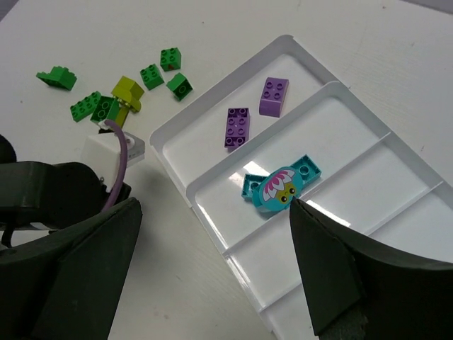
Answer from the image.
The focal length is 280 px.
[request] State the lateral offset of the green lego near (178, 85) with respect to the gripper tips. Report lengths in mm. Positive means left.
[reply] +73
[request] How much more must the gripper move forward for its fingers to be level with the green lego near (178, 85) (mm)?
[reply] 312
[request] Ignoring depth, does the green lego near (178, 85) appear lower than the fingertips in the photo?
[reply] no
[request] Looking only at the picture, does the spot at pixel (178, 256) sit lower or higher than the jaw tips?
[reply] lower
